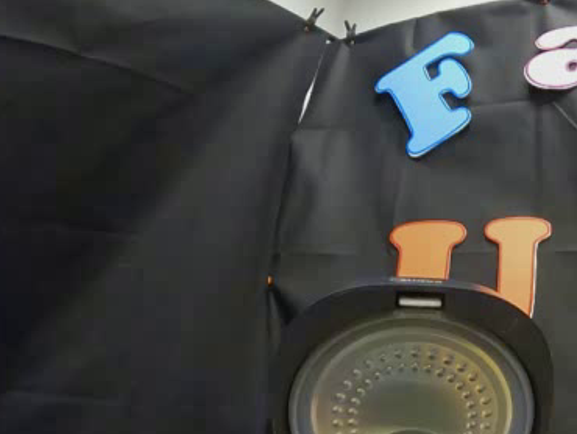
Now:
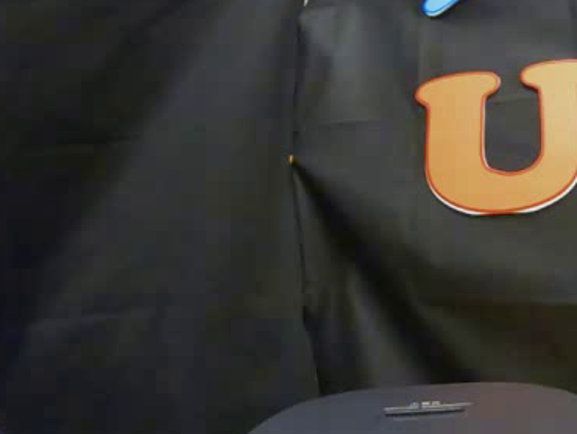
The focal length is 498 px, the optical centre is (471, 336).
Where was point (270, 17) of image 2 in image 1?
[267, 129]
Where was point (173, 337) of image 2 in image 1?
[143, 429]
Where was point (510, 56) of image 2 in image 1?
[478, 208]
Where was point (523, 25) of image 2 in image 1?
[492, 177]
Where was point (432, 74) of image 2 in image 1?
[407, 217]
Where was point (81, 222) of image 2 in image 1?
[72, 305]
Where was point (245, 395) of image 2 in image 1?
out of view
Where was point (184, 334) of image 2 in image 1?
[153, 428]
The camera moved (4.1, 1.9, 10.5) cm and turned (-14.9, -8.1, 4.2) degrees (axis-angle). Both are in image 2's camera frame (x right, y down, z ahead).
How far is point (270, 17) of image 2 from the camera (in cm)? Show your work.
Same point in image 1: (267, 129)
Lens distortion: too large to triangulate
Depth ≈ 76.2 cm
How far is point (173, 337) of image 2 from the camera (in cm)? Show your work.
Same point in image 1: (143, 429)
Lens distortion: too large to triangulate
Depth ≈ 77.0 cm
